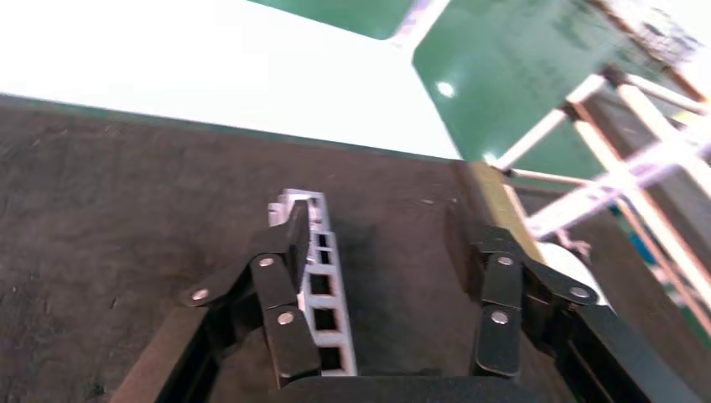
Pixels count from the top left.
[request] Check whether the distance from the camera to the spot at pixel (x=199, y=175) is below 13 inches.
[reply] yep
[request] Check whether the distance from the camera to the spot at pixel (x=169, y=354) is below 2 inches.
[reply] nope
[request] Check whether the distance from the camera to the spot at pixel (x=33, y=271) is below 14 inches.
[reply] yep
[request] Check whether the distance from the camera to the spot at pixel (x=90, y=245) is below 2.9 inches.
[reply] nope
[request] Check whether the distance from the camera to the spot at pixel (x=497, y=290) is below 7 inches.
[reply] yep
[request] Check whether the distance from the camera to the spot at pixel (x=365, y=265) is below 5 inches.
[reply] nope
